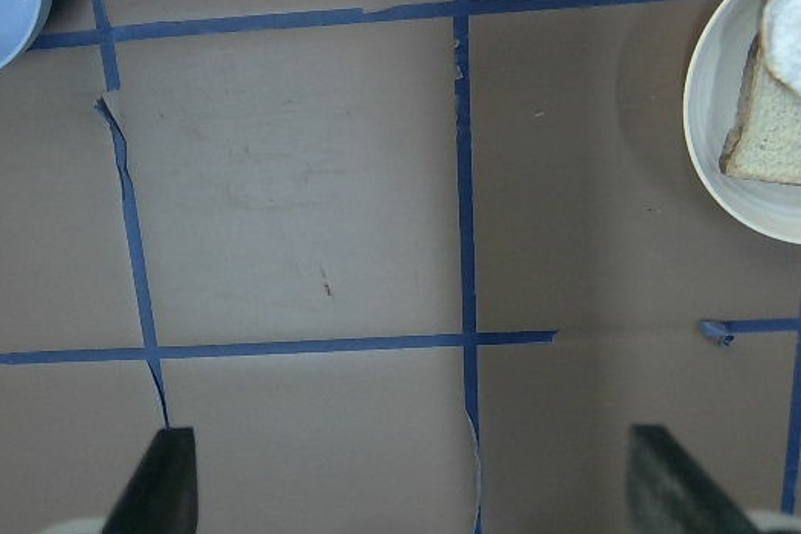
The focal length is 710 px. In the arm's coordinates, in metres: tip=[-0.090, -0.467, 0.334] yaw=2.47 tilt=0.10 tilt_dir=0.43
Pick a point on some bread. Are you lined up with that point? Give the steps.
Bread: pixel (781, 138)
Spot straight below the gripper: (393, 174)
Offset right in the image: about 0.250 m
Offset up in the image: about 0.025 m
Image right, in the arm's axes = (cos(yaw), sin(yaw)) = (cos(2.47), sin(2.47)) = (-0.783, 0.622)
Image up, in the arm's axes = (-sin(yaw), cos(yaw)) = (-0.622, -0.783)
Move = offset right * image right + offset up * image up = 0.250 * (-0.783, 0.622) + 0.025 * (-0.622, -0.783) = (-0.211, 0.136) m
New position = tip + move = (-0.090, -0.467) + (-0.211, 0.136) = (-0.301, -0.331) m
Length of the move = sqrt((-0.211)^2 + 0.136^2) = 0.251 m
Lined up (within 0.02 m)? 0.251 >= 0.02, so no
